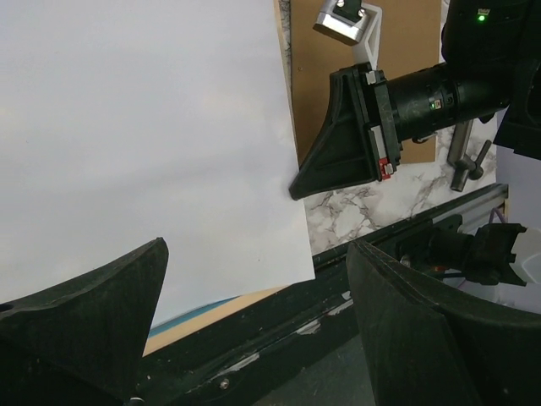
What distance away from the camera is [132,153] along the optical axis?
0.943ft

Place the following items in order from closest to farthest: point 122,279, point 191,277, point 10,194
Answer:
point 122,279
point 10,194
point 191,277

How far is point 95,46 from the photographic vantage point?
263mm

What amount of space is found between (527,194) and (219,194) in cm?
70.9

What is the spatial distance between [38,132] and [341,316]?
409mm

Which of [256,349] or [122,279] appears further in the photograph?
[256,349]

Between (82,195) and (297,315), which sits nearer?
(82,195)

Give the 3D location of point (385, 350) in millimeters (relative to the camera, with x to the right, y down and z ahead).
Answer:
(35, 45, 102)

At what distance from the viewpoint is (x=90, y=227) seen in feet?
0.900

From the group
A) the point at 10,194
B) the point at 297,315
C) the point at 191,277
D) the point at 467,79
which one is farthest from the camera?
the point at 297,315

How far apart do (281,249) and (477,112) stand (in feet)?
0.758

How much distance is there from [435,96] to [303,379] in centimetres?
37.2

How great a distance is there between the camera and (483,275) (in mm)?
481

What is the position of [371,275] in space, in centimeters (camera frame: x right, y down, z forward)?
(3.4, 2.4, 11.5)

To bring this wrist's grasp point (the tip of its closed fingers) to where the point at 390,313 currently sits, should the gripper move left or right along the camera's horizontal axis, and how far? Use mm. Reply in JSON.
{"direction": "right", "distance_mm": 41}

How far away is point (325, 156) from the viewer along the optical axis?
30.7 centimetres

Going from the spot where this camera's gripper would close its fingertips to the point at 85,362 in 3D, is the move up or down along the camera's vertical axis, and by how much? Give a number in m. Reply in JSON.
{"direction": "down", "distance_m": 0.020}

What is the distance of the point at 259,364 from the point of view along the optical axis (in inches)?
15.42

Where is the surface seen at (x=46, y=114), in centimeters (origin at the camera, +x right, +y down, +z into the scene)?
(-17.3, -7.0, 24.9)

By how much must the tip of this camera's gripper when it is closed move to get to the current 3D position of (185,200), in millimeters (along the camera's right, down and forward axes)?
(-78, -26, 171)

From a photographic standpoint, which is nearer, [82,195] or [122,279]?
[122,279]

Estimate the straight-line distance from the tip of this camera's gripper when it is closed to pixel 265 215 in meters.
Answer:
0.217

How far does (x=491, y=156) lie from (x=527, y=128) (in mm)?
514

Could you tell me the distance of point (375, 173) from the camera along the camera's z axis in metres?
0.295

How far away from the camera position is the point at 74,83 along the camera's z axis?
0.257 meters

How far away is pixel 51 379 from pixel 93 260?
0.234 metres

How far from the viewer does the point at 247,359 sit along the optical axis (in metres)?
0.381
